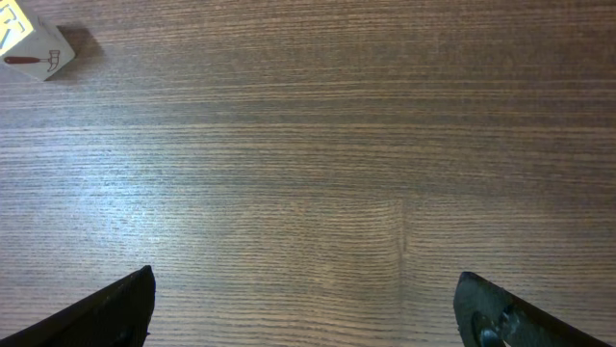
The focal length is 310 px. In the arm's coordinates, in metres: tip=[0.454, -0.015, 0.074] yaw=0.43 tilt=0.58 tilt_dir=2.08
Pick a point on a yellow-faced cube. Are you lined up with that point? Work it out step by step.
Yellow-faced cube: at (37, 52)
Where the gripper would land: (313, 255)
Gap right in the picture ≈ -0.170 m
Gap up in the picture ≈ 0.120 m
Picture right, in the arm's axes = (cos(yaw), sin(yaw)) = (cos(0.43), sin(0.43)) = (0.909, 0.417)
Picture up, in the arm's axes = (-sin(yaw), cos(yaw)) = (-0.417, 0.909)
Move = gap right * picture right + gap up * picture up = -0.170 * (0.909, 0.417) + 0.120 * (-0.417, 0.909) = (-0.205, 0.038) m
New position = tip + move = (0.454, -0.015) + (-0.205, 0.038) = (0.249, 0.023) m
Distance to move = sqrt((-0.205)^2 + 0.038^2) = 0.208 m
Lined up (within 0.02 m)? 0.208 >= 0.02, so no
